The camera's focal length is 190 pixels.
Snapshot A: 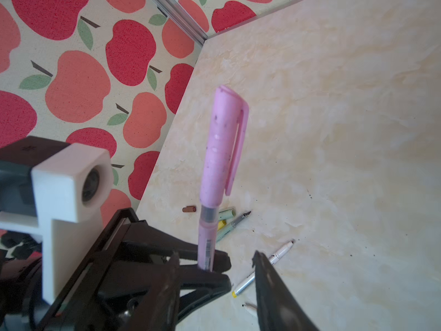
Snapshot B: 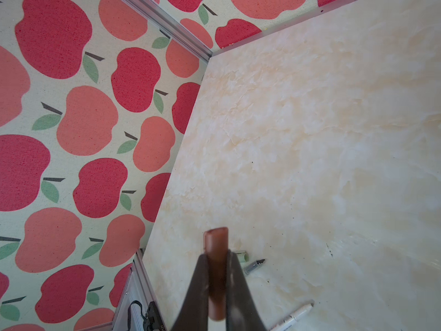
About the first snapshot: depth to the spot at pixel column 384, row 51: 26 cm
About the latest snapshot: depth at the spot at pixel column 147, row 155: 65 cm
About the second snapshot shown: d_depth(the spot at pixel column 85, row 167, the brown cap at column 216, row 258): 45 cm
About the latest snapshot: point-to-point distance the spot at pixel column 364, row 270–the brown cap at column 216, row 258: 22 cm
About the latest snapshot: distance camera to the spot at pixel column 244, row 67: 47 cm
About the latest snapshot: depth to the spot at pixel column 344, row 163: 26 cm
